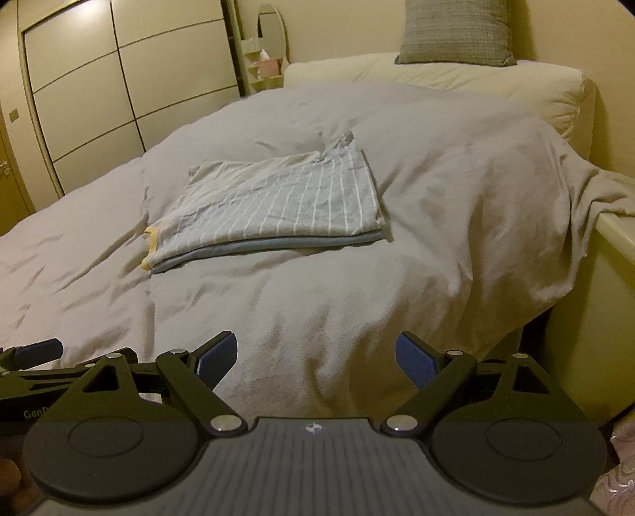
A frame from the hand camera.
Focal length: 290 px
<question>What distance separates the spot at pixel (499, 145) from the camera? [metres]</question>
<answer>0.364 m</answer>
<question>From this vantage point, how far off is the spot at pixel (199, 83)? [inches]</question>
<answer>71.2 in</answer>
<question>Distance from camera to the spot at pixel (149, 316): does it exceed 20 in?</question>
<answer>nope</answer>
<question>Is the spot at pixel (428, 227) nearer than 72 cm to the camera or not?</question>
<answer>yep</answer>
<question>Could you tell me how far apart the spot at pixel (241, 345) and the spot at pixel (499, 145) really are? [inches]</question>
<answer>17.9 in</answer>
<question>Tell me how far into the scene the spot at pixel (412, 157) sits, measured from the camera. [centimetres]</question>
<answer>38.4 cm</answer>
